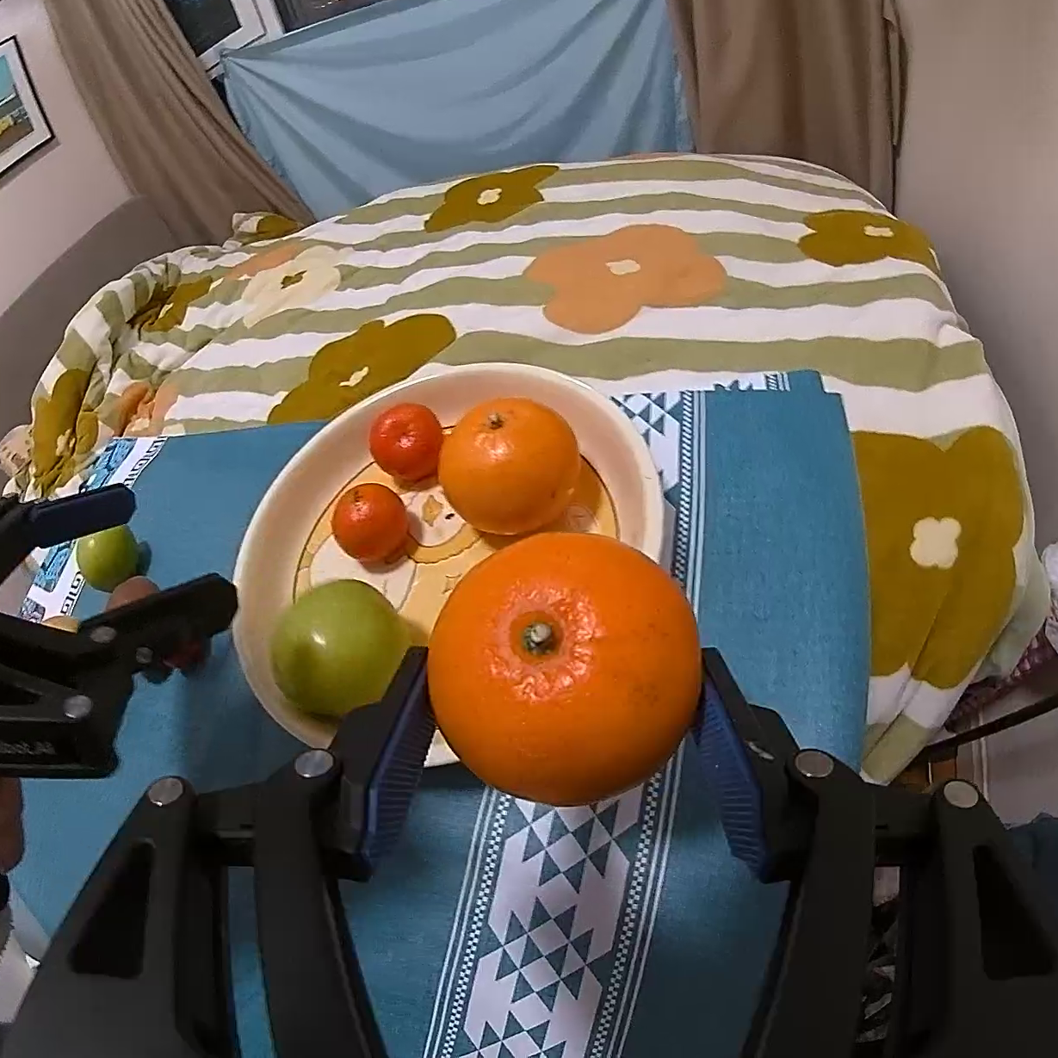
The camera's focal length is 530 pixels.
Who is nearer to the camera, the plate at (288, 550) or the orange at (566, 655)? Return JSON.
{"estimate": "orange"}
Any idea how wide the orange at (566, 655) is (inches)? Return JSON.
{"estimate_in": 2}
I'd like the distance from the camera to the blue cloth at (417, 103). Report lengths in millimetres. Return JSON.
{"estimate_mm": 1063}
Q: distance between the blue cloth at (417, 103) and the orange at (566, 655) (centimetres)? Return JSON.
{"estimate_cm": 159}
